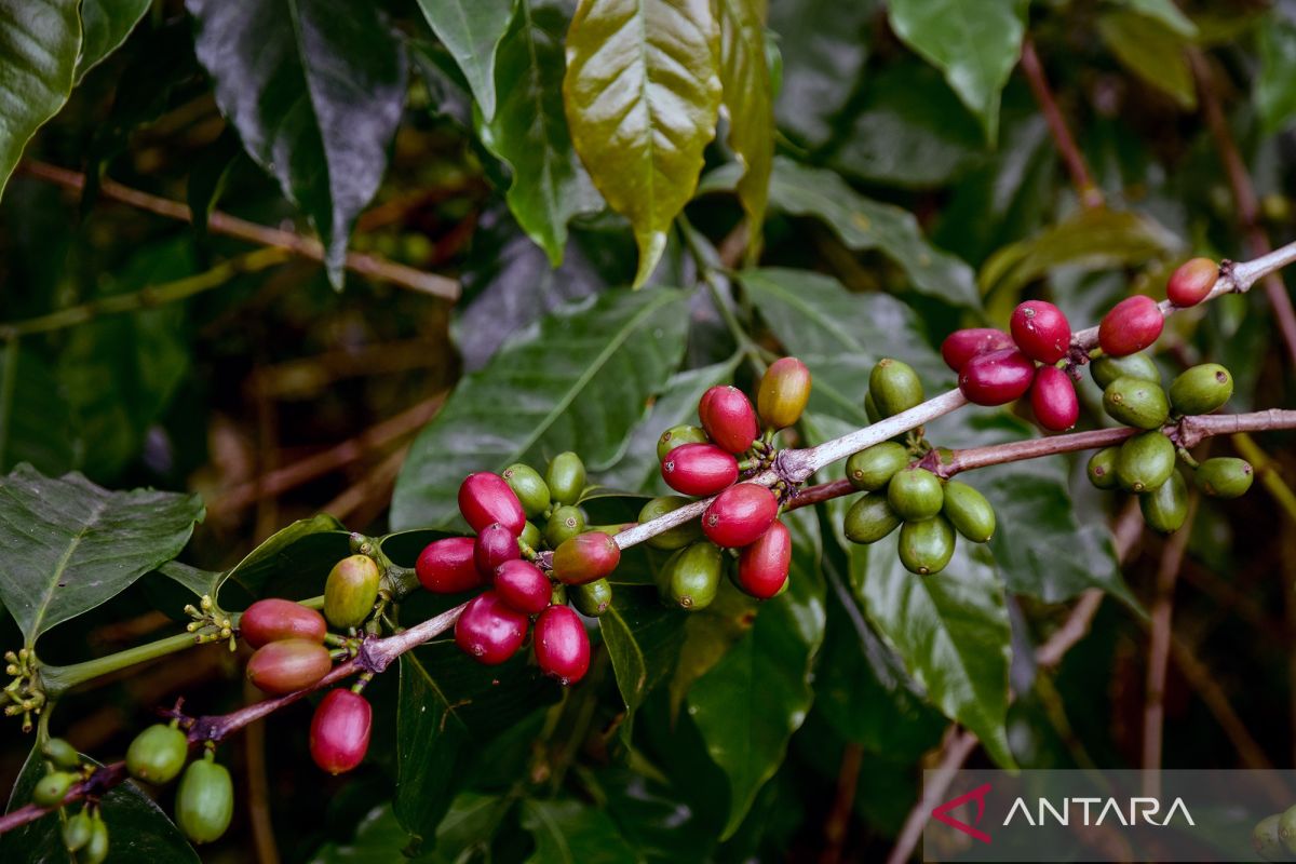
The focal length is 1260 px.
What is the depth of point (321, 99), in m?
0.281
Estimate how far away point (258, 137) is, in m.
0.277
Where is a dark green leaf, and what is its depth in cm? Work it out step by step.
Pixel: (547, 400)
Edge pixels: (391, 502), (682, 309)
Span in the image = sqrt((682 - 391)**2 + (502 - 309)**2) = 349 px
True span ~ 8.2 cm
Depth = focal length * true span / span in the image = 1260 * 8.2 / 349 = 29.6 cm
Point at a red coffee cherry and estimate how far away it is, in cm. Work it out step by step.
Pixel: (341, 731)
Edge pixels: (331, 773), (350, 690)
Span in the image = sqrt((350 - 331)**2 + (773 - 690)**2) = 85 px
True span ~ 1.4 cm
Depth = focal length * true span / span in the image = 1260 * 1.4 / 85 = 20.8 cm
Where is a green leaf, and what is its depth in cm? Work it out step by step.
Pixel: (764, 679)
Edge pixels: (721, 837), (812, 513)
Span in the image = sqrt((812 - 721)**2 + (837 - 513)**2) = 337 px
True span ~ 7.6 cm
Depth = focal length * true span / span in the image = 1260 * 7.6 / 337 = 28.4 cm
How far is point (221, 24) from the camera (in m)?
0.276
